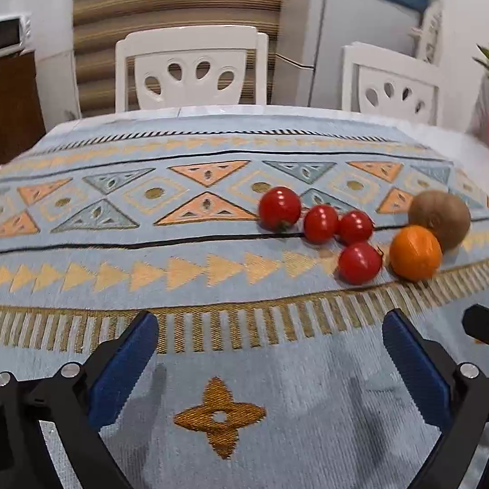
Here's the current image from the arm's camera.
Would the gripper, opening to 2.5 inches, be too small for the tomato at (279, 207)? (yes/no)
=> No.
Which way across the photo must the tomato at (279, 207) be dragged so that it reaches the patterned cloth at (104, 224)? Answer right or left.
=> Left.
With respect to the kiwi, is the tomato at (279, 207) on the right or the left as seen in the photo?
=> Left.
